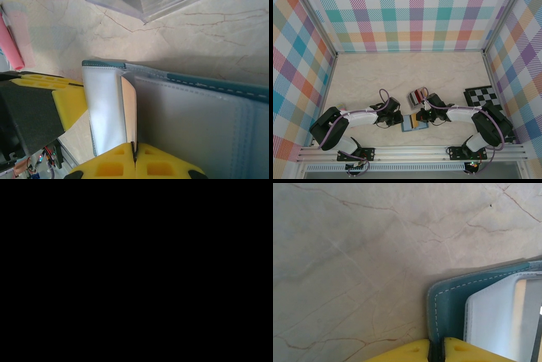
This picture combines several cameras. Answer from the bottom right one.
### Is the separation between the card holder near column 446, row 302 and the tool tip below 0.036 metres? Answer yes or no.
Yes

